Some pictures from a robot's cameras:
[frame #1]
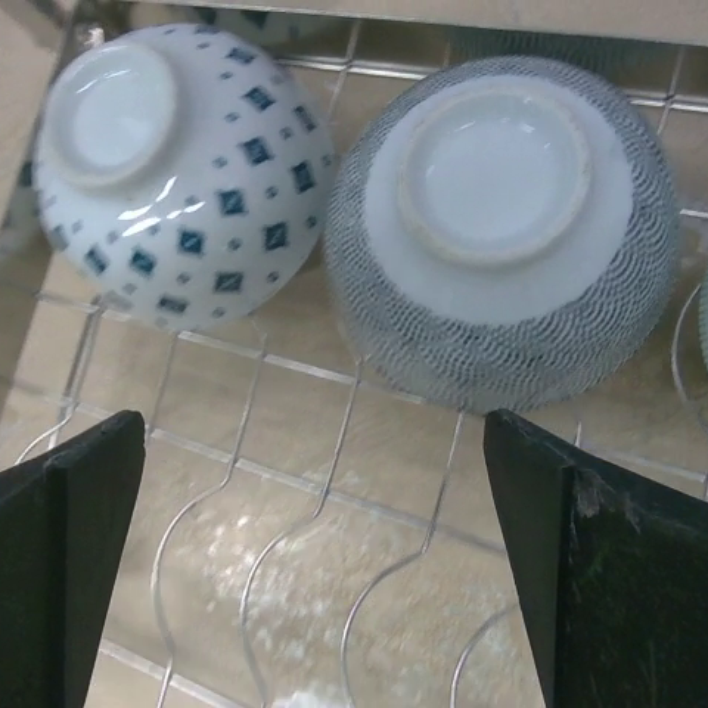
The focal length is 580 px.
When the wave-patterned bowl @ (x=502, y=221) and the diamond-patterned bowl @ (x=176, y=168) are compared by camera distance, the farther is the diamond-patterned bowl.
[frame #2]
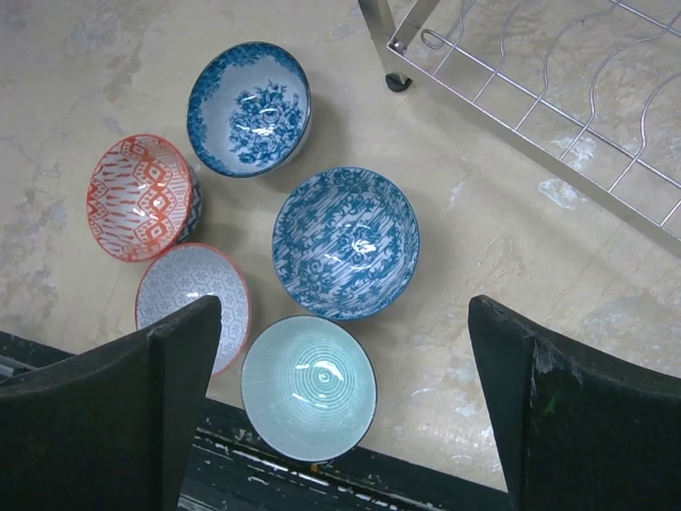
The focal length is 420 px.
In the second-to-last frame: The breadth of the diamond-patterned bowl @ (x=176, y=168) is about 9.9 cm.
